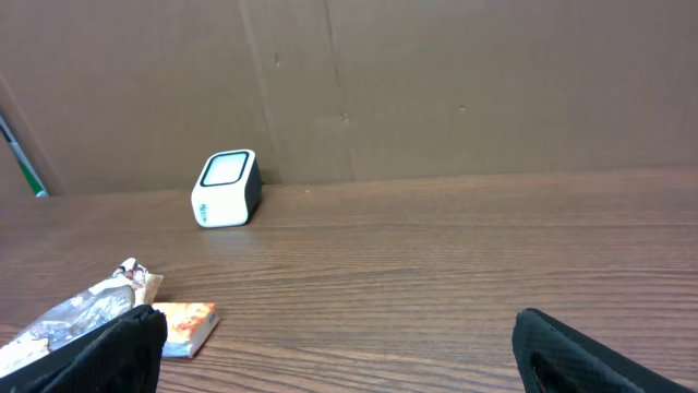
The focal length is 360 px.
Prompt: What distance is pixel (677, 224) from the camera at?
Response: Somewhere near 15.8 in.

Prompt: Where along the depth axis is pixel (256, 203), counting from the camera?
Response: I'd estimate 23.9 in.

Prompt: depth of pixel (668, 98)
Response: Pixel (668, 98) sits about 19.2 in away.

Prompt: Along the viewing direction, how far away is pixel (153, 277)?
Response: 16.4 in from the camera.

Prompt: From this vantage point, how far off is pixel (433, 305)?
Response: Estimated at 13.7 in.

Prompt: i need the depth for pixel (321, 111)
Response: I'd estimate 24.4 in.

